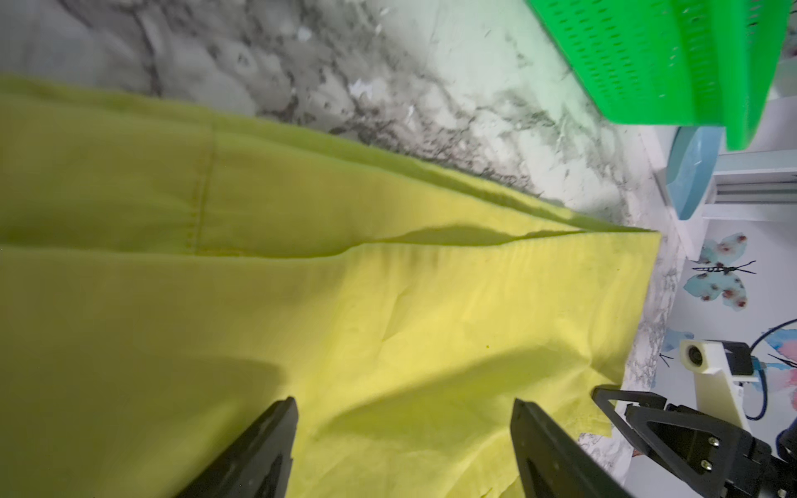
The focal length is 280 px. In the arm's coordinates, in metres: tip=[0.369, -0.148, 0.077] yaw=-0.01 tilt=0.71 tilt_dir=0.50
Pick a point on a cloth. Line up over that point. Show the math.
Cloth: pixel (345, 302)
Going straight down, the gripper lands at: (343, 356)
Gap right in the picture ≈ 0.000 m
Gap up in the picture ≈ 0.025 m
Picture right, in the arm's axes = (cos(yaw), sin(yaw)) = (cos(-0.01), sin(-0.01)) = (1.000, -0.010)
Picture up, in the arm's axes = (-sin(yaw), cos(yaw)) = (0.010, 1.000)
Move = gap right × picture right + gap up × picture up = 0.000 × (1.000, -0.010) + 0.025 × (0.010, 1.000) = (0.000, 0.025) m
Goal = tip + move = (0.369, -0.148) + (0.000, 0.025) = (0.369, -0.123) m
Distance to move = √(0.000² + 0.025²) = 0.025 m
Lined up before the move (within 0.02 m)? 0.025 ≥ 0.02, so no
